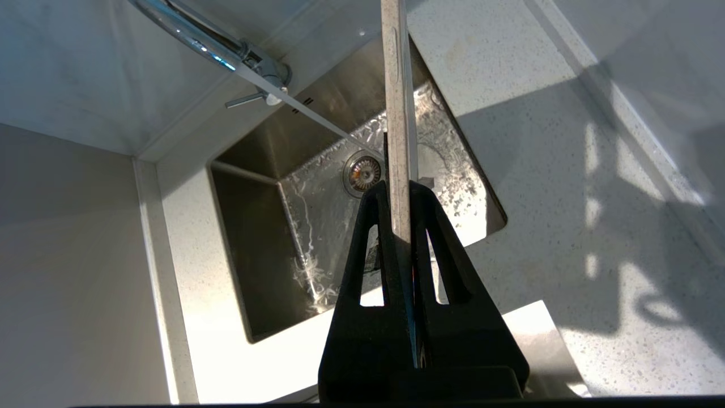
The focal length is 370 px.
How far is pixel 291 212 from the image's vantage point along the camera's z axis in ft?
3.339

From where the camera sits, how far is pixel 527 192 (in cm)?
48.2

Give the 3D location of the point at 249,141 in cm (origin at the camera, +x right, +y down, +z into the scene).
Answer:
(-26.0, -14.4, 83.8)

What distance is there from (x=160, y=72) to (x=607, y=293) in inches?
32.73

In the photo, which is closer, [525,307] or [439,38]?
[525,307]

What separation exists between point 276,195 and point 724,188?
910 mm

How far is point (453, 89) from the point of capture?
58.3 centimetres

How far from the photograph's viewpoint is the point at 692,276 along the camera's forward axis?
0.388 metres

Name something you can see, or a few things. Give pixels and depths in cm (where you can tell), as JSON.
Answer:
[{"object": "drain", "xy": [362, 173], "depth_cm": 92.4}, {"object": "faucet", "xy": [226, 51]}, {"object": "board", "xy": [399, 114]}]

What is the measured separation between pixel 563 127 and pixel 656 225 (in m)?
0.159

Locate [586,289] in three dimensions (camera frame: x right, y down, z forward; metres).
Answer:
(0.268, 0.103, 0.432)

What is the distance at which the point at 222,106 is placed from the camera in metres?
0.844

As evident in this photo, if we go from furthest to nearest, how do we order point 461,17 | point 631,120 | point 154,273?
1. point 154,273
2. point 461,17
3. point 631,120

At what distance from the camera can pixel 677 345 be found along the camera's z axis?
386mm

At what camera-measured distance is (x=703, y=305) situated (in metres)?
0.381

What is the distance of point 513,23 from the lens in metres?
0.553

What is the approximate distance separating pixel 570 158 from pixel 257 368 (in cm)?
59.1

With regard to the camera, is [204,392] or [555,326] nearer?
[555,326]
